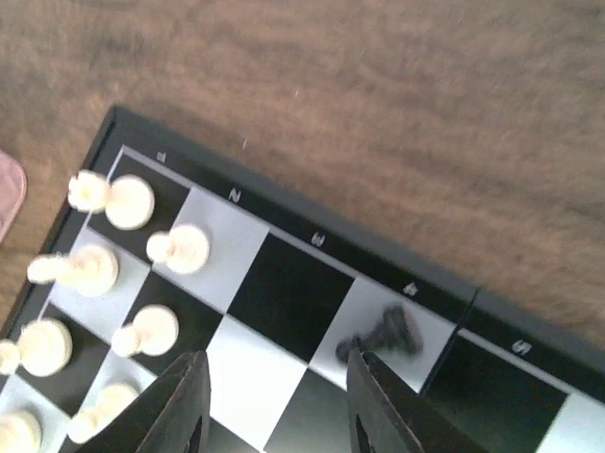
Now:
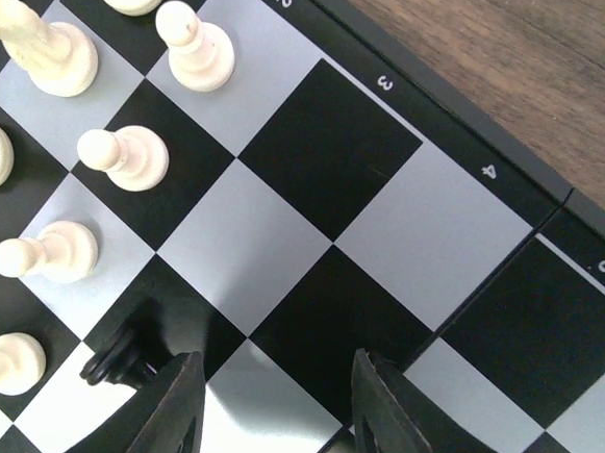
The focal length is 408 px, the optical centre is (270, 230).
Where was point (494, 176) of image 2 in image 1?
[416, 290]
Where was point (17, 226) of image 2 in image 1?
[82, 388]
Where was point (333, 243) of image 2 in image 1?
[308, 366]
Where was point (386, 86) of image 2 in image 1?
[320, 240]
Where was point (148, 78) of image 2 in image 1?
[153, 269]
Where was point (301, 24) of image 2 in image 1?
[250, 209]
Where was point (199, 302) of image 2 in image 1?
[220, 428]
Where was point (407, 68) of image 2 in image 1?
[330, 225]
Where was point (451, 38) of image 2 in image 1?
[367, 182]
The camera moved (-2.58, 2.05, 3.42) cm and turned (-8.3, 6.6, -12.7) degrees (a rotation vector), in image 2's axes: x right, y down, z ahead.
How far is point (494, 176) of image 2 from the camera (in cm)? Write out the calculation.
Same point in image 1: (416, 290)
Lens distortion: small
With the camera's turn undone = (416, 290) rotated by (8.3, -6.6, 12.7) degrees = (354, 254)
Disparity in x = 354 - 494 = -140 px
Pixels from centre = 354 - 270 = 84 px
Depth = (focal length × move right - pixels from centre × move ahead) / disparity = (408 × (-2.58) - 84 × 3.42) / (-140) = (-1052.64 - 287.28) / (-140) = -1339.92 / (-140) = 9.6 cm
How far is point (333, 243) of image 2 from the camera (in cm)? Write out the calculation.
Same point in image 1: (308, 366)
Lens distortion: small
With the camera's turn undone = (308, 366) rotated by (8.3, -6.6, 12.7) degrees = (237, 303)
Disparity in x = 237 - 333 = -96 px
Pixels from centre = 237 - 270 = -33 px
Depth = (focal length × move right - pixels from centre × move ahead) / disparity = (408 × (-2.58) - (-33) × 3.42) / (-96) = (-1052.64 - (-112.86)) / (-96) = -939.78 / (-96) = 9.8 cm
